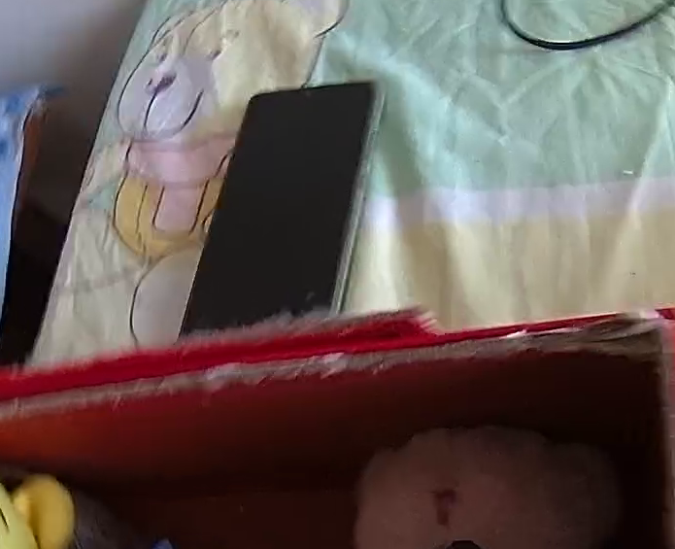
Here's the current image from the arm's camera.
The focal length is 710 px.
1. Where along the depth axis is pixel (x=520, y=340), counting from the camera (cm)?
Estimated at 14.1 cm.
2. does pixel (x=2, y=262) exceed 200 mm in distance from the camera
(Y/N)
Y
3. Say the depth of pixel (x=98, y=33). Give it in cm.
Looks like 58.4 cm.
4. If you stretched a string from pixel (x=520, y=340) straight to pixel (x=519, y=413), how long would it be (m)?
Looks like 0.037 m.
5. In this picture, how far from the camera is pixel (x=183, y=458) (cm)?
Roughly 22.6 cm from the viewpoint.
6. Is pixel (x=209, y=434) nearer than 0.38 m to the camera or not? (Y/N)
Y
